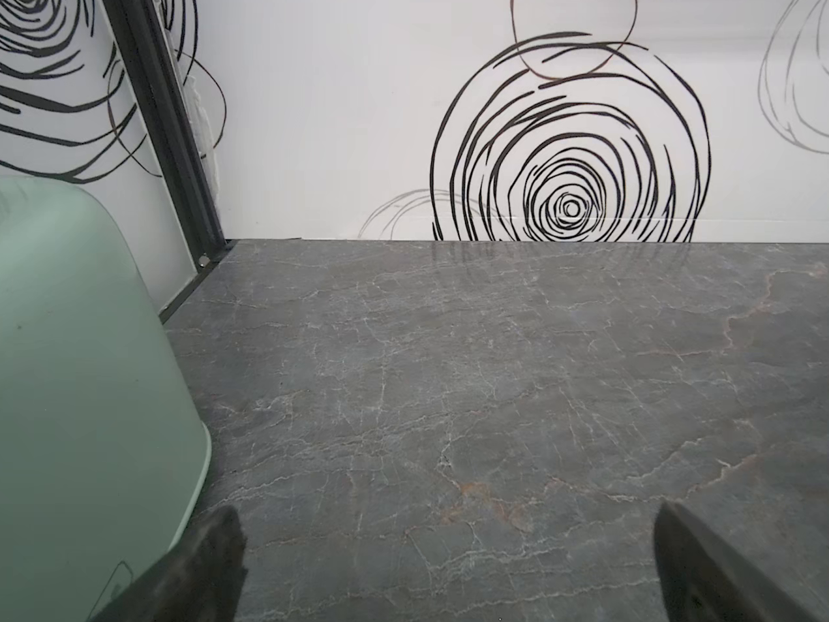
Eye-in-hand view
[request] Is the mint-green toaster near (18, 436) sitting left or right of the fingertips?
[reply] left
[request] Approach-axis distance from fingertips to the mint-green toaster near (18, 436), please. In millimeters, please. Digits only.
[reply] 37
